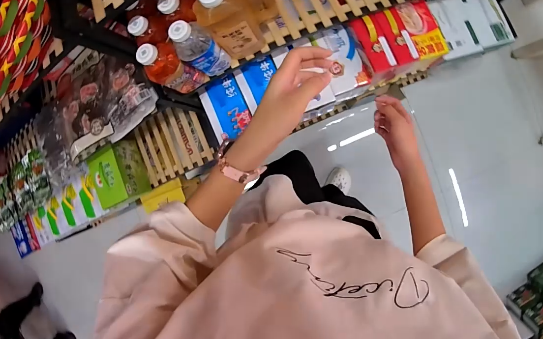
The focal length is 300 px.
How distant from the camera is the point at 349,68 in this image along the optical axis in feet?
2.57

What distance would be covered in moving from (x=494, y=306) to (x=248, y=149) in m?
0.35

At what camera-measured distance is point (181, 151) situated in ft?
3.59

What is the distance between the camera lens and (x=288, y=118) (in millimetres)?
307

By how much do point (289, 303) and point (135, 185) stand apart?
3.064ft

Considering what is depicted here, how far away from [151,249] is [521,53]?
1.96 meters

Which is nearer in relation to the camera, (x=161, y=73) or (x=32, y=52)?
(x=32, y=52)

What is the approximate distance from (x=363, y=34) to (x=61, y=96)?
904mm

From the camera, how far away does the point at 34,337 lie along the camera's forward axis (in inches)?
65.38

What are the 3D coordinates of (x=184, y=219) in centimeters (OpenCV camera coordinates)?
(-11.0, 6.2, 36.5)

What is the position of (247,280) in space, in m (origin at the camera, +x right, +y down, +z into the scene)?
(-0.022, 0.097, 0.253)

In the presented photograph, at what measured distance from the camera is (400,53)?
68.9 cm

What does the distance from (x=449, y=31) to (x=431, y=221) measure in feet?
2.28

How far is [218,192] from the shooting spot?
1.202 ft

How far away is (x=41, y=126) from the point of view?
0.82 metres

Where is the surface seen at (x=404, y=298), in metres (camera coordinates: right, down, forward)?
(0.129, 0.123, 0.252)

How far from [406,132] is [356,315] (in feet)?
1.07

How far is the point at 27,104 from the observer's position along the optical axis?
730mm

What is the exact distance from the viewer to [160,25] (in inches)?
21.53
